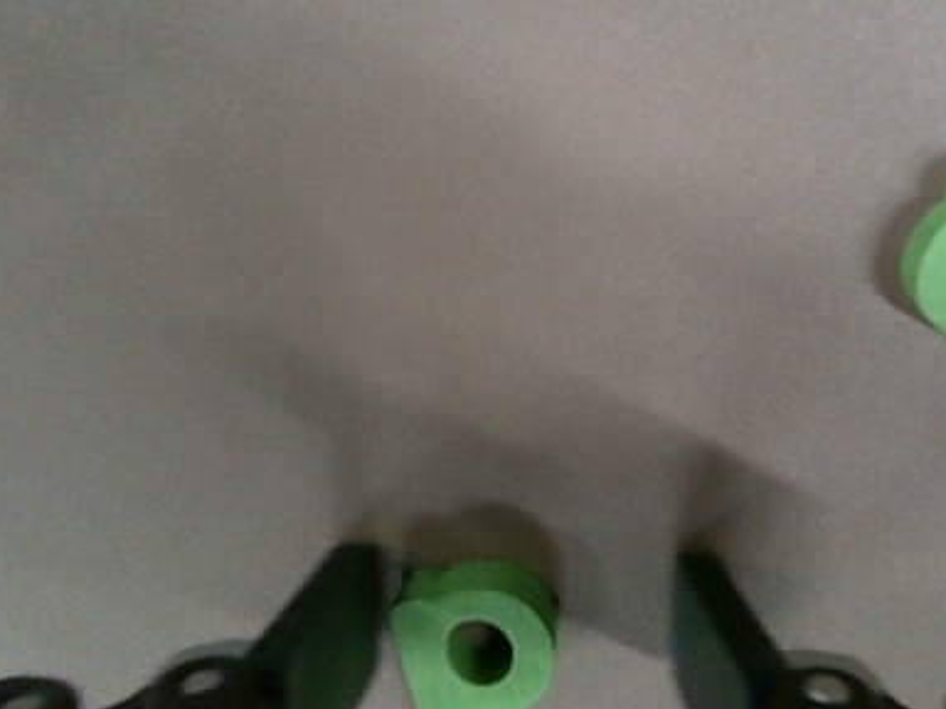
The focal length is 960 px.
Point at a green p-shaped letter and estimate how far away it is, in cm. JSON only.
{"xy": [471, 624], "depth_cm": 15.2}
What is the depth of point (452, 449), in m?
0.145
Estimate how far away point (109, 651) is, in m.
0.158
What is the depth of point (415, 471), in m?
0.146
